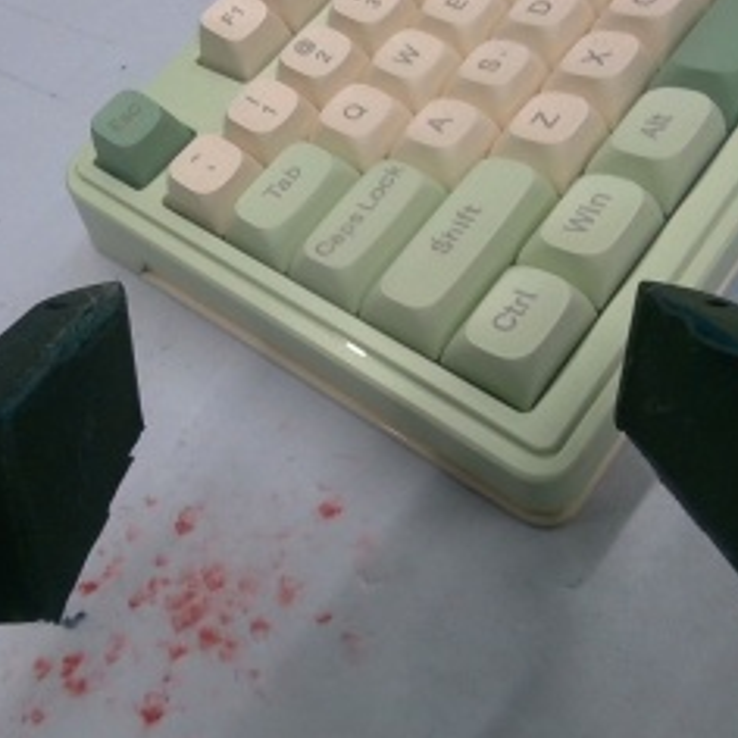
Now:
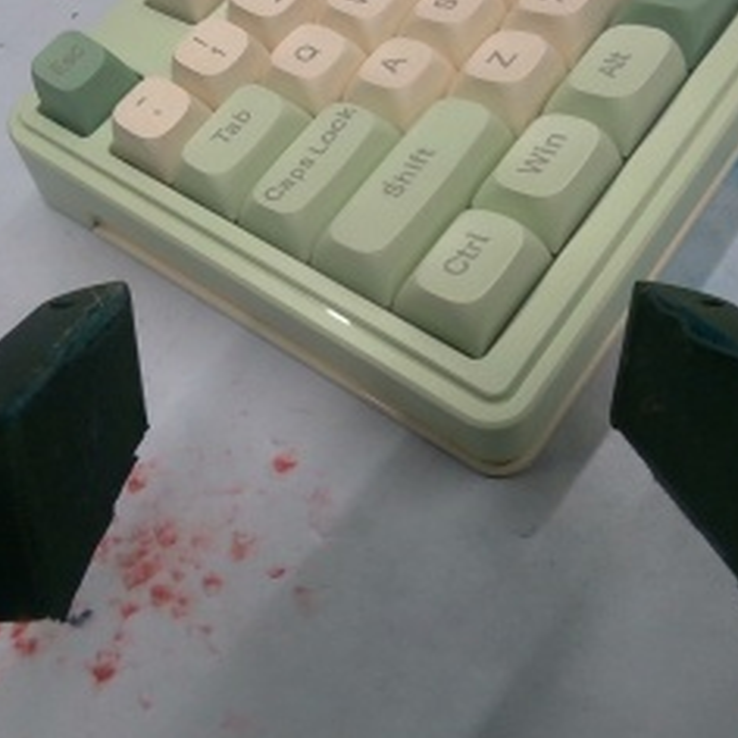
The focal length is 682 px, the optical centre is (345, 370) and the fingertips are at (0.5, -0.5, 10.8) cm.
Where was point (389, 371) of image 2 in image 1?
[437, 422]
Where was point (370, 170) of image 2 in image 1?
[418, 226]
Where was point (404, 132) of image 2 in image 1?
[451, 190]
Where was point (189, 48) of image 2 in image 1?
[241, 106]
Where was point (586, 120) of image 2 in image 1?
[629, 180]
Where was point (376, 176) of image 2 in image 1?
[424, 233]
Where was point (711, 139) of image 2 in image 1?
out of view
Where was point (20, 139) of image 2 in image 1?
[75, 189]
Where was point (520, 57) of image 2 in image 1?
[564, 118]
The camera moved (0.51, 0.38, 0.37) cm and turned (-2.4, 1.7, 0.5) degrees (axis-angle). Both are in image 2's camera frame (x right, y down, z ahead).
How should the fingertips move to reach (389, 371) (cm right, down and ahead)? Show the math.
In image 1: (437, 422)
Lens distortion: small
Without the rotation = (437, 422) rotated by (2.4, -1.7, -0.5) degrees = (417, 392)
Disparity in x = 417 - 389 = 28 px
Pixels from centre = 417 - 345 = 72 px
Depth = (focal length * move right - pixels from centre * move ahead) / disparity = (682 * 0.51 - 72 * 0.37) / 28 = (347.82 - 26.64) / 28 = 321.18 / 28 = 11.5 cm
Right of the camera = (x - centre x) * depth / focal length = (389 - 345) * 11.5 / 682 = 0.7 cm
Down from the camera = (y - centre y) * depth / focal length = (371 - 370) * 11.5 / 682 = 0.0 cm
From the fingertips = (right, down, depth) - fingertips = (0.7, 0.0, 11.5) - (0.5, -0.5, 10.8) = (0.2, 0.5, 0.7) cm
Would the fingertips close on that exact spot? maybe
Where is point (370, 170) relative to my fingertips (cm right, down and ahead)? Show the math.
In image 1: (418, 226)
Lens distortion: small
Without the rotation = (418, 226) rotated by (2.4, -1.7, -0.5) degrees = (397, 196)
Disparity in x = 397 - 370 = 27 px
Pixels from centre = 397 - 345 = 52 px
Depth = (focal length * move right - pixels from centre * move ahead) / disparity = (682 * 0.51 - 52 * 0.37) / 27 = (347.82 - 19.24) / 27 = 328.58 / 27 = 12.2 cm
Right of the camera = (x - centre x) * depth / focal length = (370 - 345) * 12.2 / 682 = 0.4 cm
Down from the camera = (y - centre y) * depth / focal length = (170 - 370) * 12.2 / 682 = -3.6 cm
From the fingertips = (right, down, depth) - fingertips = (0.4, -3.6, 12.2) - (0.5, -0.5, 10.8) = (-0.1, -3.1, 1.4) cm
Would the fingertips close on that exact spot? no
